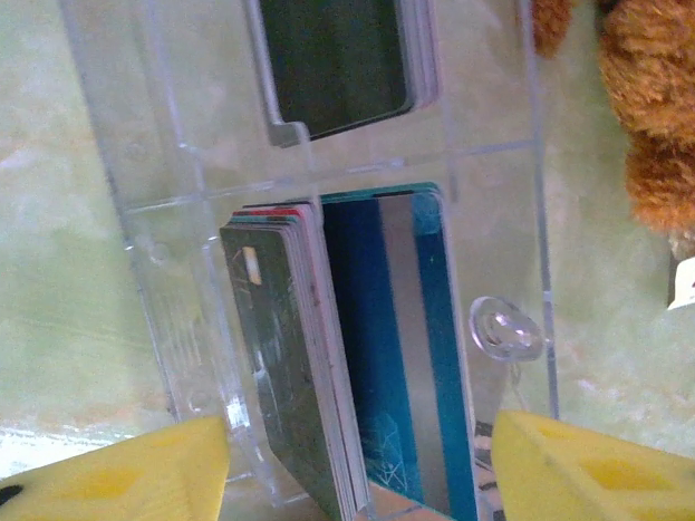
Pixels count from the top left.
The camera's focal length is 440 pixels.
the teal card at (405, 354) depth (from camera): 11 centimetres
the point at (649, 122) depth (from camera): 19 centimetres
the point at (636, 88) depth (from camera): 18 centimetres
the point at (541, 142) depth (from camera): 21 centimetres
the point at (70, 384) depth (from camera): 16 centimetres
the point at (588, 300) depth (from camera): 24 centimetres
